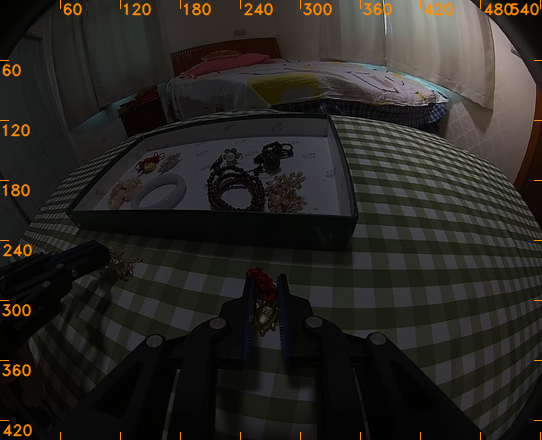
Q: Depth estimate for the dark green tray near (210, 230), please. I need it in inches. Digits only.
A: 5.8
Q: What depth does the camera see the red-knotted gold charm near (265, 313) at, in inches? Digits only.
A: 4.6
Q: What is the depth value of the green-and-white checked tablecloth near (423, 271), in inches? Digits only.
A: 4.7
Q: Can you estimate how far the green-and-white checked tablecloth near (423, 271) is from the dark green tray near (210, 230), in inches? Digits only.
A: 6.4
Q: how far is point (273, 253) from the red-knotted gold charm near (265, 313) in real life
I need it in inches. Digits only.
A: 1.8
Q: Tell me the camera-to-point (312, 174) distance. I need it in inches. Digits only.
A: 8.2
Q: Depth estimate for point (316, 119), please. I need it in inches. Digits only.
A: 10.1
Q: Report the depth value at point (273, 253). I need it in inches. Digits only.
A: 5.9
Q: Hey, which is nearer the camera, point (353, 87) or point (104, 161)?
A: point (104, 161)
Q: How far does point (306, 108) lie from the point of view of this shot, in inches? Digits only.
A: 20.2
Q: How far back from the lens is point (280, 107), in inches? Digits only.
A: 19.0
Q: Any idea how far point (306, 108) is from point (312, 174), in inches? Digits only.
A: 16.9
